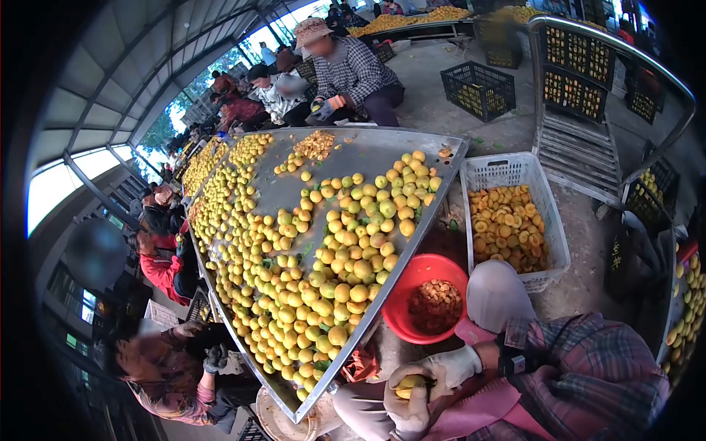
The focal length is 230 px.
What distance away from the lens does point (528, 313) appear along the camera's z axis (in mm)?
387

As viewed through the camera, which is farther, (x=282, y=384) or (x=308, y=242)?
(x=308, y=242)

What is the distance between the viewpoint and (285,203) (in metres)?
0.995

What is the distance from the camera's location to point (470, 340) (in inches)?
20.29

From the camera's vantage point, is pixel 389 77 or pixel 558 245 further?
pixel 389 77

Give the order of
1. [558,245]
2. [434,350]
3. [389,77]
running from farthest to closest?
1. [389,77]
2. [434,350]
3. [558,245]

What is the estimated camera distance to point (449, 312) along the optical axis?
0.779 m

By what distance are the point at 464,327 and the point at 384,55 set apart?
128.31 inches

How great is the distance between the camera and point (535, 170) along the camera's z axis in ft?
2.451

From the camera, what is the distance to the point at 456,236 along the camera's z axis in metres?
1.009

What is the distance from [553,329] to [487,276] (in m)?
0.219

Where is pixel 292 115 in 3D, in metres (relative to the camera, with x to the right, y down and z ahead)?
(-0.732, -0.993, 1.841)

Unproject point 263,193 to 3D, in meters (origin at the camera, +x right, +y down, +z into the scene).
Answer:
(-0.590, -0.158, 1.136)

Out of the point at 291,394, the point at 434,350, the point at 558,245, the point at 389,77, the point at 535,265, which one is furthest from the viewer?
the point at 389,77

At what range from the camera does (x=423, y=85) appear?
5.998ft

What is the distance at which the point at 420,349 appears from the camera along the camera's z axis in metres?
0.783

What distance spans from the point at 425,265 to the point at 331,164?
605 millimetres

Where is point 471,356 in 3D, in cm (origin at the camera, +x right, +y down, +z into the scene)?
(15.5, 20.7, 27.9)

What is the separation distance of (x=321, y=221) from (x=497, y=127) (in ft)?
4.102

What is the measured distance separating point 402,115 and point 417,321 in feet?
4.838

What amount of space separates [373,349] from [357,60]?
1409mm

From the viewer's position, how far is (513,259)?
0.711 metres
